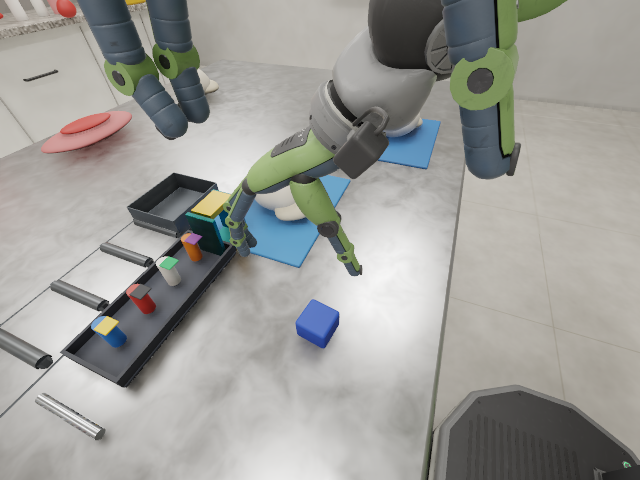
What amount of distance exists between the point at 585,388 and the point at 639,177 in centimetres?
207.2

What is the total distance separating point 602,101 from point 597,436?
3827 millimetres

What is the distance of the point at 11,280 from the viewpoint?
645mm

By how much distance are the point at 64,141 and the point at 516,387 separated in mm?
1734

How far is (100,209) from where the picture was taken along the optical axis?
0.81 metres

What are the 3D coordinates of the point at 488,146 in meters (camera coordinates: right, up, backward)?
(0.055, 0.031, -0.097)

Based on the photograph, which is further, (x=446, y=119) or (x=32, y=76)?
(x=32, y=76)

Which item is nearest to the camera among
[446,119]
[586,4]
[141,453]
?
[141,453]

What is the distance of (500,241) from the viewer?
1.87 meters

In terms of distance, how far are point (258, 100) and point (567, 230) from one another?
6.728 feet

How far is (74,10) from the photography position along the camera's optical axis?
96.29 inches

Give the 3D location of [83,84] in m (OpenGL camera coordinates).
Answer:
(-2.258, 1.485, -2.834)

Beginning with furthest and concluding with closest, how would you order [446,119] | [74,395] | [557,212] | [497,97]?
[557,212]
[446,119]
[74,395]
[497,97]

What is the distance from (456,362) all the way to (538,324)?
1.625 feet

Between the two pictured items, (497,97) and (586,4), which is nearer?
(497,97)

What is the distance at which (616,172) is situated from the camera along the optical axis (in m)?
2.38

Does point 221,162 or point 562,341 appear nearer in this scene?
point 221,162

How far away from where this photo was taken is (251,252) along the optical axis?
0.68m

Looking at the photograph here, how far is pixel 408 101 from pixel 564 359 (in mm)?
1679

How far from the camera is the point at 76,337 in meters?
0.51

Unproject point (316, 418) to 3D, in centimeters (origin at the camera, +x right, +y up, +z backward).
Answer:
(-0.5, -26.7, -44.4)

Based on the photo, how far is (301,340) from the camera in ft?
1.75

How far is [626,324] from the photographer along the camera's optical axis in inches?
57.15
